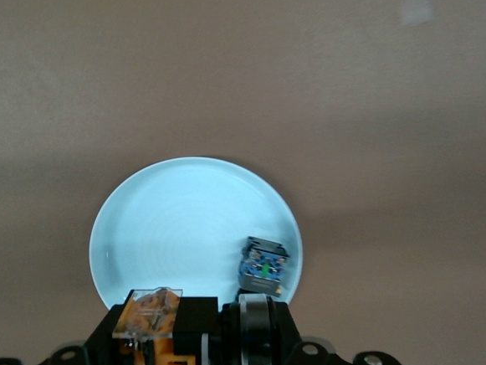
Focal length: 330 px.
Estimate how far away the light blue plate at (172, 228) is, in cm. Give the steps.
True size ≈ 17.5 cm
Opposite edges: (92, 233), (298, 231)
Size in pixels = √((298 - 92)² + (233 - 231)²) = 206 px
Depth = focal length × true size / size in pixels = 330 × 17.5 / 206 = 28.0 cm
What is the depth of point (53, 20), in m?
0.25
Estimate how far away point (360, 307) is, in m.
0.32
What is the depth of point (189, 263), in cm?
29.8
